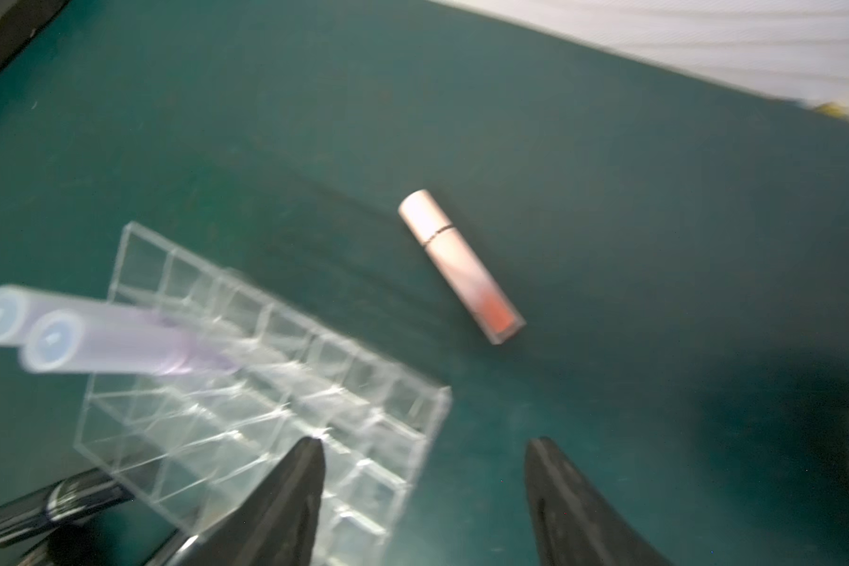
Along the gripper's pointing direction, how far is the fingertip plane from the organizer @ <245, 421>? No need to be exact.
6 cm more.
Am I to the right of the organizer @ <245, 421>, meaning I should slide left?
yep
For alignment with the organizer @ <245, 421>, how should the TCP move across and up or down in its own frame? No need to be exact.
Go 10 cm left and 6 cm down.
